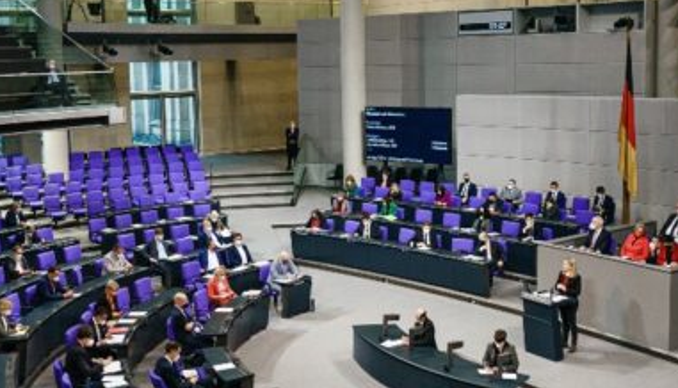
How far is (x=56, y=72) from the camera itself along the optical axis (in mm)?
21148

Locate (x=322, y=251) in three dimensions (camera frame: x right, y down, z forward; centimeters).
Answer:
(-33, 114, 1834)

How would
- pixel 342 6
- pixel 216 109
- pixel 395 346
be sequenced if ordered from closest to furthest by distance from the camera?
1. pixel 395 346
2. pixel 342 6
3. pixel 216 109

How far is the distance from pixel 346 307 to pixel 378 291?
1.19m

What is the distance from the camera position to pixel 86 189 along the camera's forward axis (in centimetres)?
2119

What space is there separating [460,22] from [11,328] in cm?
1525

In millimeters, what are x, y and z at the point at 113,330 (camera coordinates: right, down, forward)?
(-2965, 1773, 12007)

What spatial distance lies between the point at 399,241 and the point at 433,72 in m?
7.87

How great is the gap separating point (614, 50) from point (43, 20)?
14.1 meters

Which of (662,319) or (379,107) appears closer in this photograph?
(662,319)

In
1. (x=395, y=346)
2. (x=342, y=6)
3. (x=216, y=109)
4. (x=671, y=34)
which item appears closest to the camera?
(x=395, y=346)

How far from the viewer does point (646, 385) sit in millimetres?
11727

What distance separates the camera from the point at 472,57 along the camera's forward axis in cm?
2332

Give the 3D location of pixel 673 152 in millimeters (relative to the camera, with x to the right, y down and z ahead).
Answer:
(6805, -869, 18749)

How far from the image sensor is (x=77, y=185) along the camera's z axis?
70.0ft

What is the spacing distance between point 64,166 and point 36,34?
3.60 meters

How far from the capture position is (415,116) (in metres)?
23.6

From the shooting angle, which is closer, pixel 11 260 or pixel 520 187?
pixel 11 260

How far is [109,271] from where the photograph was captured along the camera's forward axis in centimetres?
1471

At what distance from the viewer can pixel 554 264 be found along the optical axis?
1413 centimetres

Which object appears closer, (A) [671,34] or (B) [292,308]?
(B) [292,308]

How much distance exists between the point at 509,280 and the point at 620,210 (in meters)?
4.48

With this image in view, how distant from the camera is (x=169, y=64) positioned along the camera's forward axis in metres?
31.2
